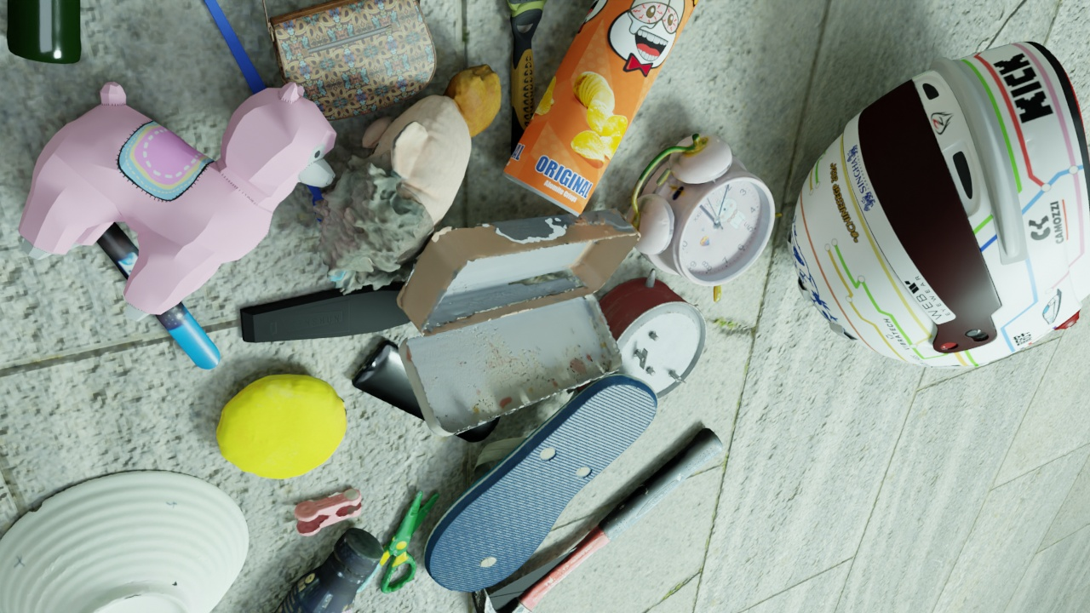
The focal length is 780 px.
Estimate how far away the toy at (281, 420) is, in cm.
58.4
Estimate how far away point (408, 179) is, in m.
0.464
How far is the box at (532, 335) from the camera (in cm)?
56.8
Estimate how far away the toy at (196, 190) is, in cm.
43.6
